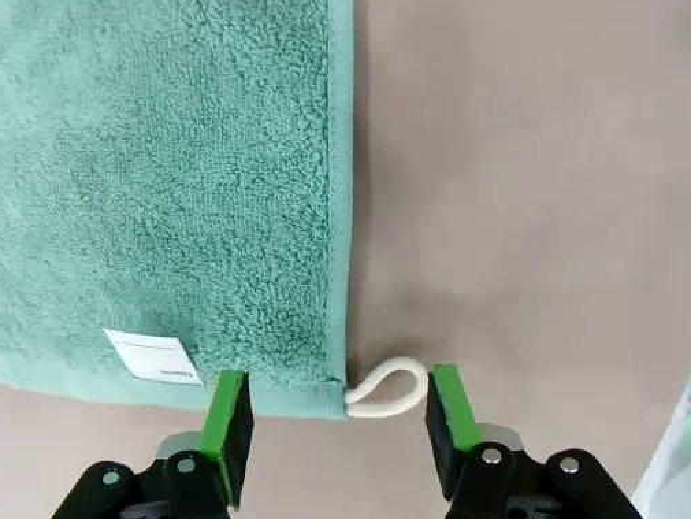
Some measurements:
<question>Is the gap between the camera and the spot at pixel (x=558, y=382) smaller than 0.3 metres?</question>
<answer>Yes</answer>
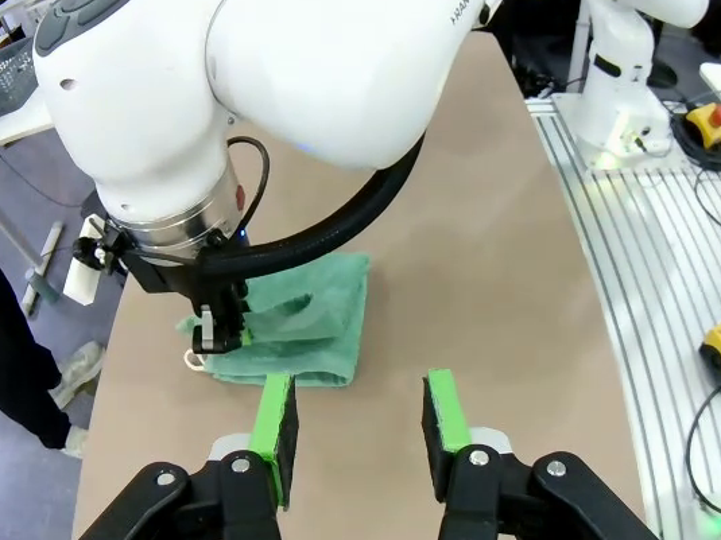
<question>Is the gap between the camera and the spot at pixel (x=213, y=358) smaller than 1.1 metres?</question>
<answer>Yes</answer>
